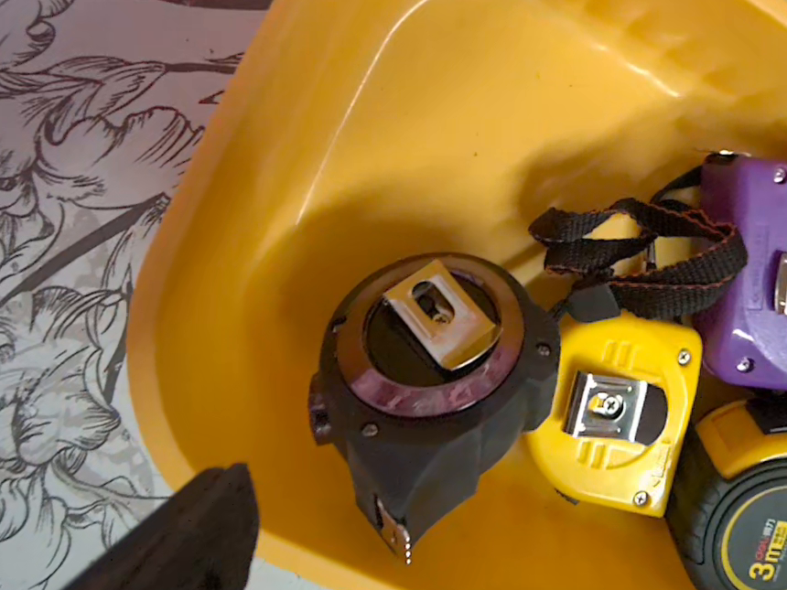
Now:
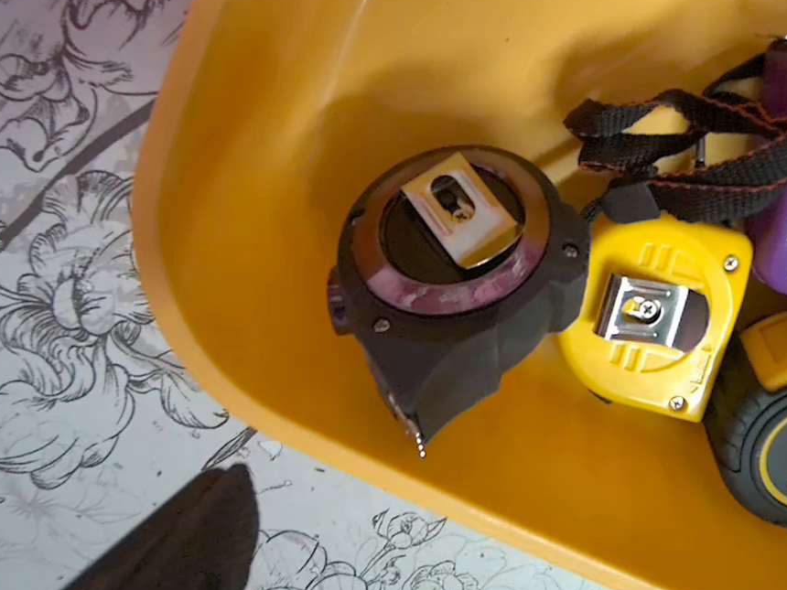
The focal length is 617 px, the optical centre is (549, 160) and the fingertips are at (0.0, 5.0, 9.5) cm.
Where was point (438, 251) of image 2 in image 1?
[421, 354]
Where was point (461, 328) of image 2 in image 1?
[447, 429]
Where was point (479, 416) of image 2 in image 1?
[454, 523]
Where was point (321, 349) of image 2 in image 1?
[293, 463]
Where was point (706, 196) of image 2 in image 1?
[663, 294]
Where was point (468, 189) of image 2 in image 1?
[447, 294]
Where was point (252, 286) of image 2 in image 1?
[230, 398]
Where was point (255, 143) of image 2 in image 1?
[236, 255]
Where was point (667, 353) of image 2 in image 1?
[630, 448]
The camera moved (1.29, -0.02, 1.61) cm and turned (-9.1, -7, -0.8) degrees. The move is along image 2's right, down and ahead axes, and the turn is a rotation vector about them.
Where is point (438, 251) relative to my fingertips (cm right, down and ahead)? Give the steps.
Match in image 1: (421, 354)
Lens distortion: small
Corrected for the turn = (421, 354) rotated by (9.1, 7, 0.8) degrees = (499, 247)
Parallax in x = 499 − 438 = 61 px
Pixels from centre = 499 − 549 = -50 px
Depth = (focal length × move right − pixels from centre × move ahead) / parallax = (617 × 1.29 − (-50) × 1.61) / 61 = (795.93 − (-80.5)) / 61 = 876.43 / 61 = 14.4 cm
Right of the camera = (x − centre x) × depth / focal length = (438 − 549) × 14.4 / 617 = -2.6 cm
Down from the camera = (y − centre y) × depth / focal length = (251 − 160) × 14.4 / 617 = 2.1 cm
Offset = (right, down, depth) − fingertips = (-2.6, 2.1, 14.4) − (0.0, 5.0, 9.5) = (-2.6, -2.9, 4.9) cm
If I closed now, would that point be between the fingertips? no
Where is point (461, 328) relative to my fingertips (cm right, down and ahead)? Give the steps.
Match in image 1: (447, 429)
Lens distortion: small
Corrected for the turn = (447, 429) rotated by (9.1, 7, 0.8) degrees = (524, 316)
Parallax in x = 524 − 461 = 63 px
Pixels from centre = 524 − 549 = -25 px
Depth = (focal length × move right − pixels from centre × move ahead) / parallax = (617 × 1.29 − (-25) × 1.61) / 63 = (795.93 − (-40.25)) / 63 = 836.18 / 63 = 13.3 cm
Right of the camera ≈ -1.9 cm
Down from the camera ≈ 3.4 cm
Offset = (right, down, depth) − fingertips = (-1.9, 3.4, 13.3) − (0.0, 5.0, 9.5) = (-1.9, -1.6, 3.8) cm
If I closed now, would that point be between the fingertips? no
